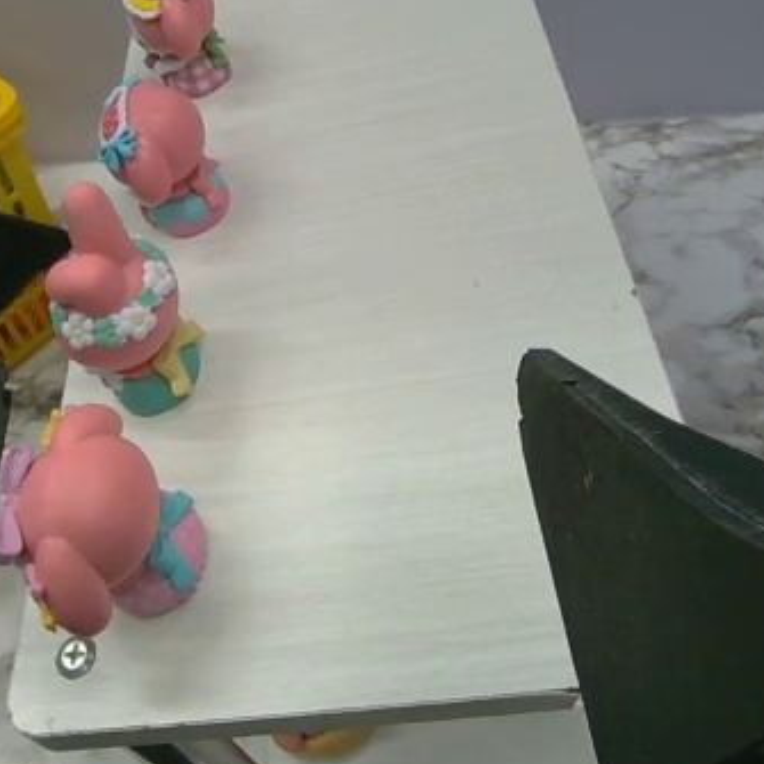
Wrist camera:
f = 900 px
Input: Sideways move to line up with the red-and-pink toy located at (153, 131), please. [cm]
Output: To line the gripper up with the red-and-pink toy located at (153, 131), it needs to move 4 cm to the left.
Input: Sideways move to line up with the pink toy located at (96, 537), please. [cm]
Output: To line the gripper up with the pink toy located at (96, 537), it needs to move 4 cm to the left.
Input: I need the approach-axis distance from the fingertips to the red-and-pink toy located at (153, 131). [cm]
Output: To be level with the red-and-pink toy located at (153, 131), the gripper must still advance 16 cm.
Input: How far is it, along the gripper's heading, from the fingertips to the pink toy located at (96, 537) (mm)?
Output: In the pointing direction, the distance still to close between the jaws and the pink toy located at (96, 537) is 8 mm.
